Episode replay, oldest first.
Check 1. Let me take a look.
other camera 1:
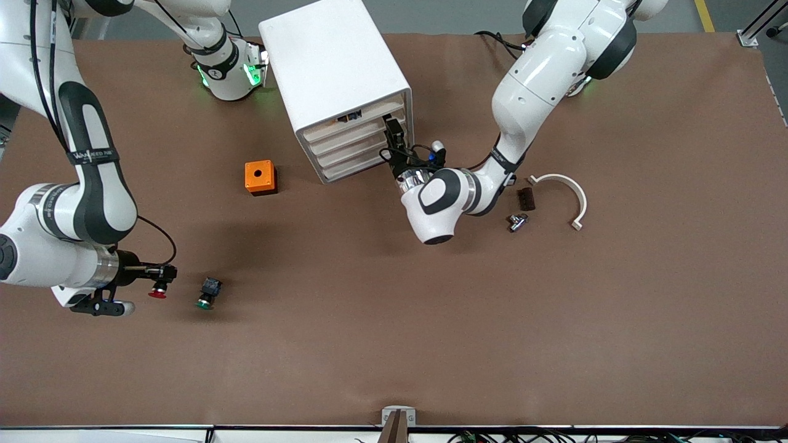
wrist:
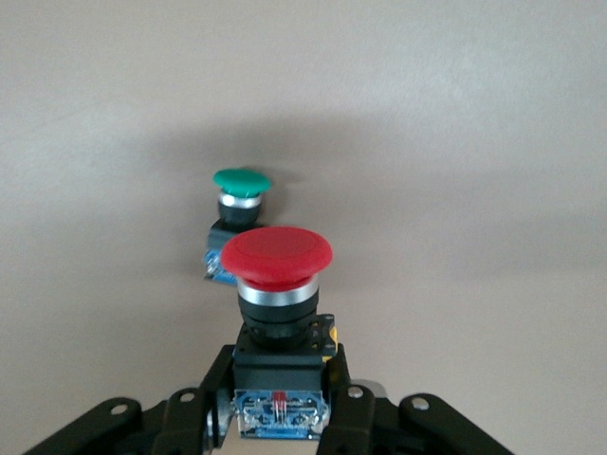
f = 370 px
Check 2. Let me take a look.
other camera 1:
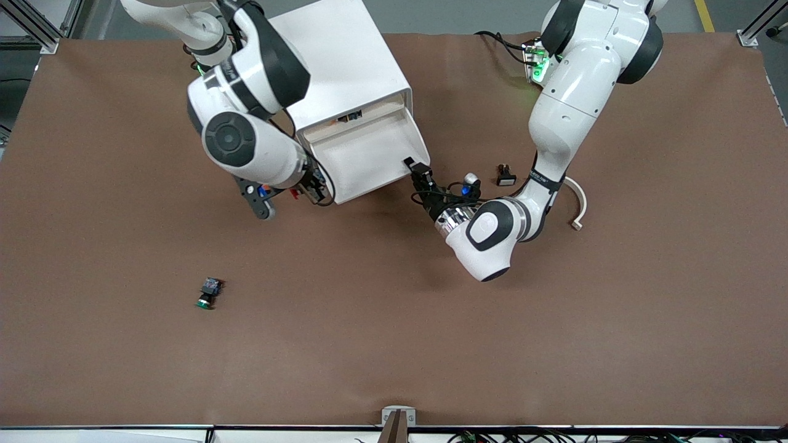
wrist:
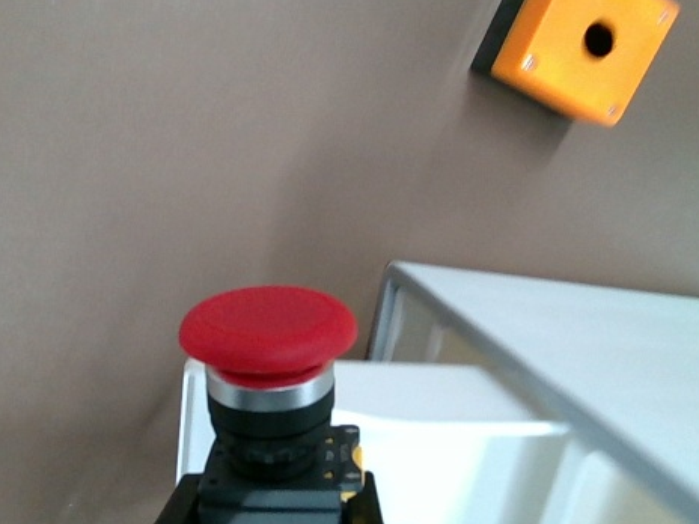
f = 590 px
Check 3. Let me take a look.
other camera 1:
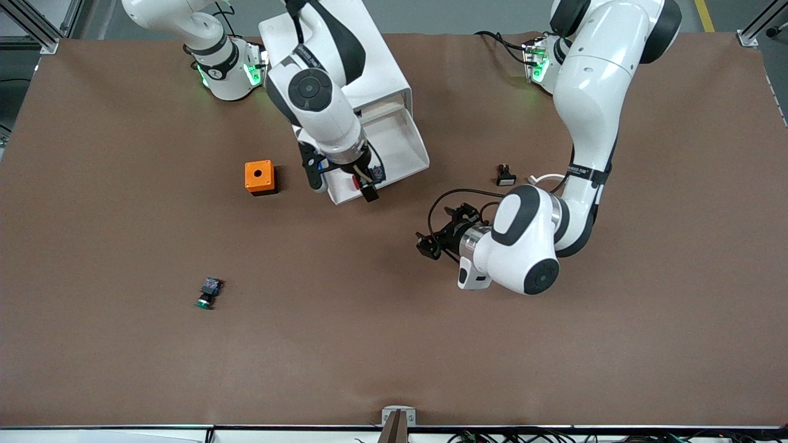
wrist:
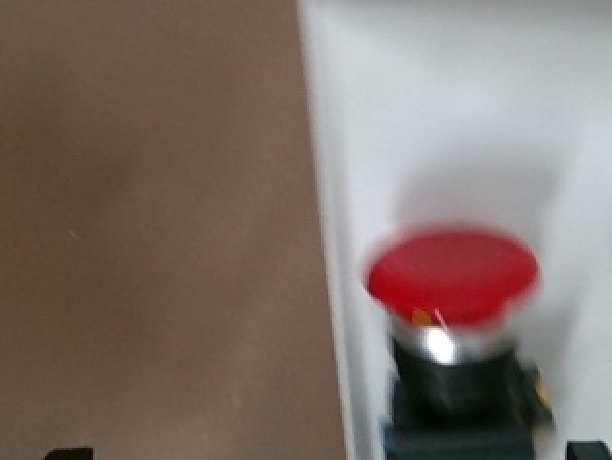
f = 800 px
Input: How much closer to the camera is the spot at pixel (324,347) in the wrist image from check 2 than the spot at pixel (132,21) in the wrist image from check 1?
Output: 4.5 inches
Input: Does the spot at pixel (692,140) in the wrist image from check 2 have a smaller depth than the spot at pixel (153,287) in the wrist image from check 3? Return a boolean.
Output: false
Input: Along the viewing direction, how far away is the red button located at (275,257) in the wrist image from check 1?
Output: approx. 5.0 inches
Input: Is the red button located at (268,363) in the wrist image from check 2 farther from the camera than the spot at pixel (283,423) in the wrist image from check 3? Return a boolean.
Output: false
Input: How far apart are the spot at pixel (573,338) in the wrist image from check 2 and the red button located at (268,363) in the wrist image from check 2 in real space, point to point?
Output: approx. 9.5 inches
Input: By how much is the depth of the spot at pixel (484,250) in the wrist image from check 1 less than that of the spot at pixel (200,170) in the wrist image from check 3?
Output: 3.3 inches
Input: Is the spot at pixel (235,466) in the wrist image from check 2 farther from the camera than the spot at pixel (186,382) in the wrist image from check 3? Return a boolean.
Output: false
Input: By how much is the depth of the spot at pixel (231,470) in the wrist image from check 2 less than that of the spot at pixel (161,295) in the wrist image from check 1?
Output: 6.6 inches
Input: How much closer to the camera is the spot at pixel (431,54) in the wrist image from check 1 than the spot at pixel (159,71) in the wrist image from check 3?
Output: 4.2 inches
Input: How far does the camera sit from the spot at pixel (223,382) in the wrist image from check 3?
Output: approx. 14.8 inches
